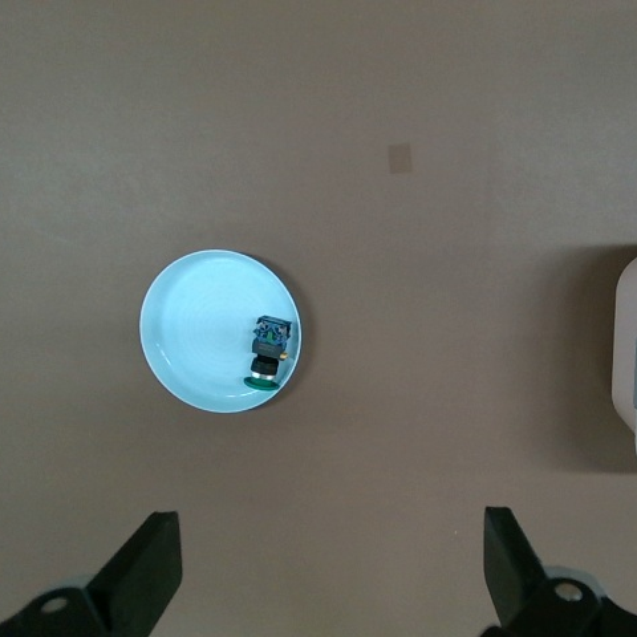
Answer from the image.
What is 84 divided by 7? 12
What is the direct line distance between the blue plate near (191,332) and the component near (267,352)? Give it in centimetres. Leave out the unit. 10.1
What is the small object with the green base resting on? A light blue plate
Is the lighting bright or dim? Fairly dim
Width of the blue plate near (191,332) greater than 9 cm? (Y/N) Y
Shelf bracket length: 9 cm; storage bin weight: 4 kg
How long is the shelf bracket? The shelf bracket is 9 cm long.
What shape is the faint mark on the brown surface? A small rectangle
